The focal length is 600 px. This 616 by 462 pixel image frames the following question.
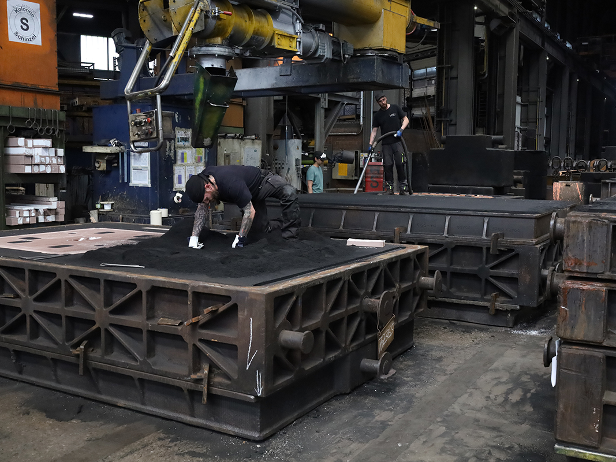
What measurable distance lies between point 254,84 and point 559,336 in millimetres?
5855

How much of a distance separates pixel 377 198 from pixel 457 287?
2.09 meters

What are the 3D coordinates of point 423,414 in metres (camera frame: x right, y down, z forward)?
(0.75, 1.19, 3.89)

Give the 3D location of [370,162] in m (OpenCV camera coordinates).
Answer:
(1.61, -1.76, 15.44)

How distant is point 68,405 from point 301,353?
1.68 meters

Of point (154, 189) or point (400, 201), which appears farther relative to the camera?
point (154, 189)

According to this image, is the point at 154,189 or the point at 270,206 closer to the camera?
the point at 270,206

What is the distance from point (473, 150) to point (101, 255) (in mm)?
7148

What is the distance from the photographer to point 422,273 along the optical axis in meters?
5.31

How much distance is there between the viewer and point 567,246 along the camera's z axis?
2.75 metres

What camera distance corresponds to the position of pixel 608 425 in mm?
2699

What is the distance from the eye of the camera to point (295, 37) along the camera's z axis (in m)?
5.83

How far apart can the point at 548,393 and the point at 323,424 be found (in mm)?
1691

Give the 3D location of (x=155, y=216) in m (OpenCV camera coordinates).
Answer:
(-2.23, -0.21, 8.77)

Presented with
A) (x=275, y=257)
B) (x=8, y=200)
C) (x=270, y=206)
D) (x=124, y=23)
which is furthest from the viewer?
(x=124, y=23)

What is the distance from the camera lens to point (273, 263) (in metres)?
4.01

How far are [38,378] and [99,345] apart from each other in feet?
2.50

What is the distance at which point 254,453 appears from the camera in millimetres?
3334

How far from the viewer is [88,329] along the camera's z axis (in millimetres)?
4001

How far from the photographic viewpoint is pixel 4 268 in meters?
4.33

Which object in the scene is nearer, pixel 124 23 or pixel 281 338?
pixel 281 338

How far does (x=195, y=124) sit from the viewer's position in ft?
16.2

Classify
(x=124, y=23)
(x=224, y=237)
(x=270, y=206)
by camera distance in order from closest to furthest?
(x=224, y=237), (x=270, y=206), (x=124, y=23)
